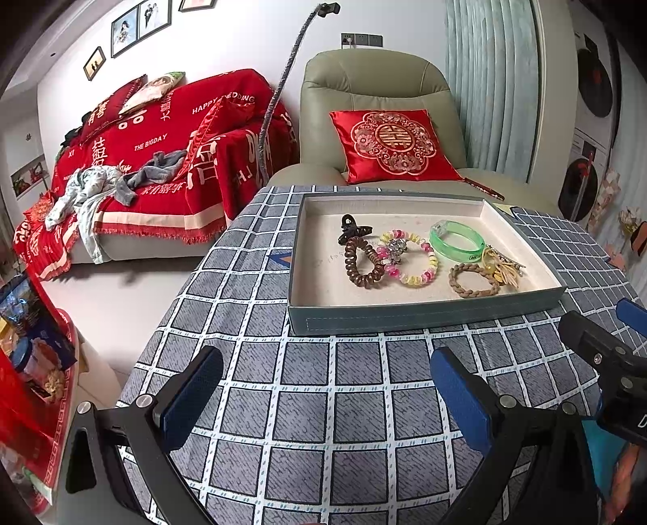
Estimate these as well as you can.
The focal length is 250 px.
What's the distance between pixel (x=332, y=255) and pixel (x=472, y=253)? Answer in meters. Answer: 0.16 m.
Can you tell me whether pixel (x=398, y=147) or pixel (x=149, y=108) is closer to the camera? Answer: Pixel (x=398, y=147).
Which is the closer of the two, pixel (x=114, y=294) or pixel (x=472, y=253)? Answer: Pixel (x=472, y=253).
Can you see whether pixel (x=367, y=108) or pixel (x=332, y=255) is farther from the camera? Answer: Pixel (x=367, y=108).
